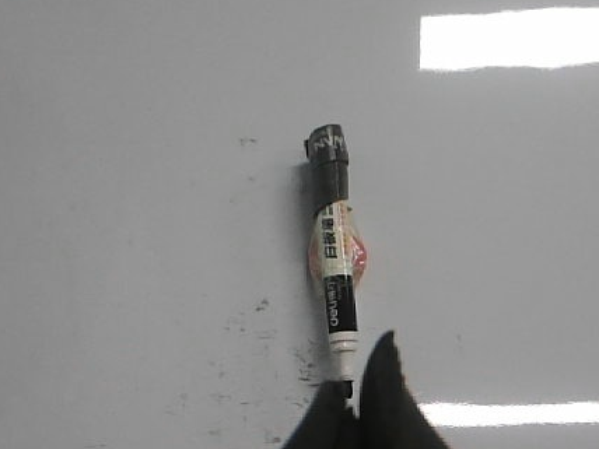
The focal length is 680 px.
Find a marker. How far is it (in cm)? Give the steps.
Position in the image: (337, 253)
Endpoints: (333, 124), (340, 379)
Span in pixels = √((340 - 333)² + (379 - 124)²) = 255 px
Real span ≈ 12.9 cm
Distance from the camera = focal length × real span / span in pixels = 680 × 12.9 / 255 = 34.4 cm
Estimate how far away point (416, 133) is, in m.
0.38
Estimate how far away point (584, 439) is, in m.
0.34
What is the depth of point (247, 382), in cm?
34.3
